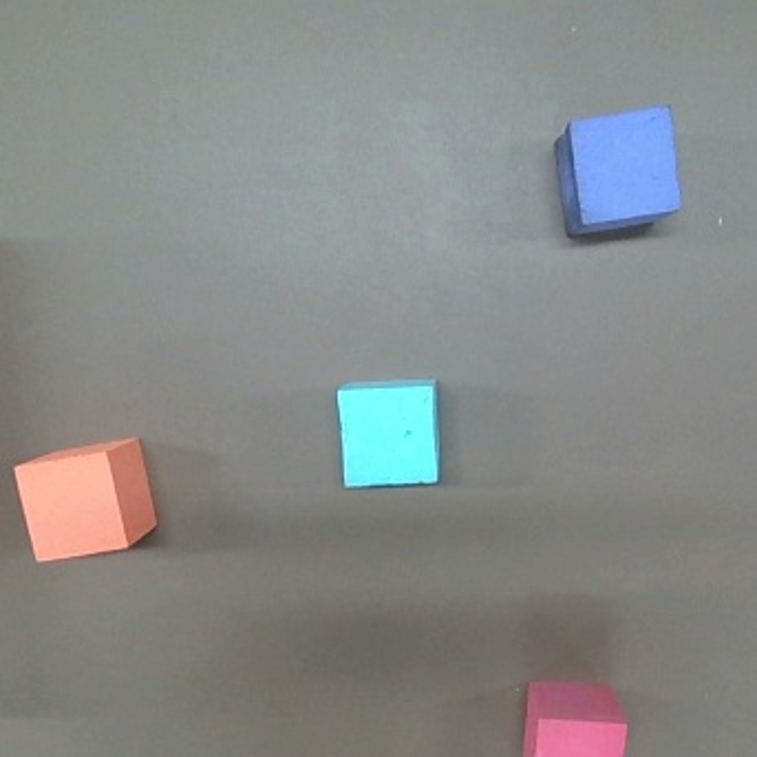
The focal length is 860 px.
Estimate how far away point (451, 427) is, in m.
0.577
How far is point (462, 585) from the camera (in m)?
0.598
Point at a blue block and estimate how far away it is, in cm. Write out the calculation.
Location: (616, 162)
Edge pixels: (610, 116), (626, 225)
Apparent size = √((626 − 610)² + (225 − 116)²) = 110 px
Actual size ≈ 6.2 cm
Depth = focal length × actual size ÷ apparent size = 860 × 6.2 ÷ 110 = 48.5 cm
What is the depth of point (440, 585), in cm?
59.8
